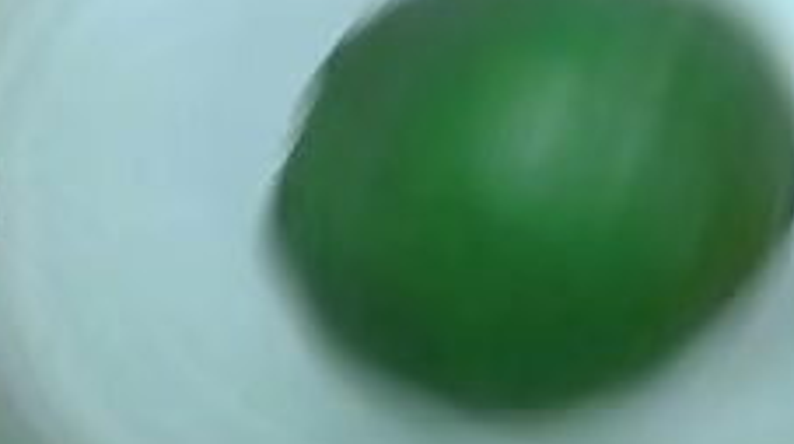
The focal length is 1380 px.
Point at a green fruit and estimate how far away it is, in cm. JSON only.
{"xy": [540, 173], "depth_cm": 16.8}
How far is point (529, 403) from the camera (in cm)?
17.5
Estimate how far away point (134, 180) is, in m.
0.203
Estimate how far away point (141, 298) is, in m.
0.190
